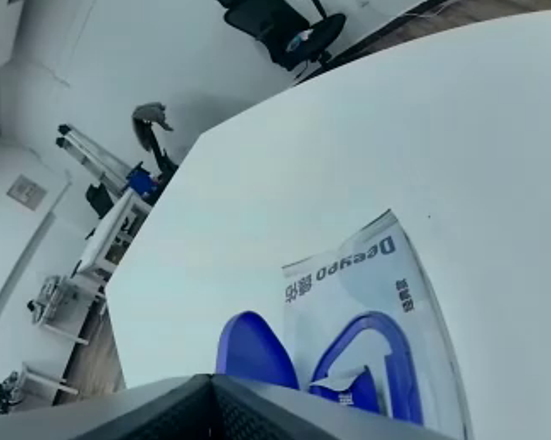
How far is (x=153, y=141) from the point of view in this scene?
2341 millimetres

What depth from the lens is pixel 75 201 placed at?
131.83 inches

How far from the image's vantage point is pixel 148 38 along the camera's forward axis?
205.5 cm

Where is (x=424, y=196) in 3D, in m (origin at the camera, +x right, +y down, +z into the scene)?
(0.118, -0.020, 0.200)

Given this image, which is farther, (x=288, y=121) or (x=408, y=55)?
(x=288, y=121)

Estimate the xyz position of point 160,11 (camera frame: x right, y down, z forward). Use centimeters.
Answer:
(-93.0, -197.0, 187.6)

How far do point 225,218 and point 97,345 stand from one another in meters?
2.997

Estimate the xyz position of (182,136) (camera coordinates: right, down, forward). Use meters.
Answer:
(-1.090, -1.042, 2.930)

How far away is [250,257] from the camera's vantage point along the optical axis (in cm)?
29.1

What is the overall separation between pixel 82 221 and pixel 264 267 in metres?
4.337

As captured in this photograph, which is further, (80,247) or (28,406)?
(80,247)

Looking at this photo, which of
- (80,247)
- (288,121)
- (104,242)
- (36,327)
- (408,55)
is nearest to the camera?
(408,55)

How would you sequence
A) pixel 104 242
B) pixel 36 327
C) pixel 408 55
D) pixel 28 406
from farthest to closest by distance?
1. pixel 36 327
2. pixel 28 406
3. pixel 104 242
4. pixel 408 55

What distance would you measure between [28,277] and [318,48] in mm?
4239

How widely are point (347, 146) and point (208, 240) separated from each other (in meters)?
0.232

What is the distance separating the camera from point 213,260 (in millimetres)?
335

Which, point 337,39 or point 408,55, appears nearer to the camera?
point 408,55

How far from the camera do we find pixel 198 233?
418 mm

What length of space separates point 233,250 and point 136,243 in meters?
0.464

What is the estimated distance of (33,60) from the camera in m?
1.950

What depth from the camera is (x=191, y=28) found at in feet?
6.669

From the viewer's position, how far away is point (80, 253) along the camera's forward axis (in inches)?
124.87

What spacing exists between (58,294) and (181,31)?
129.95 inches
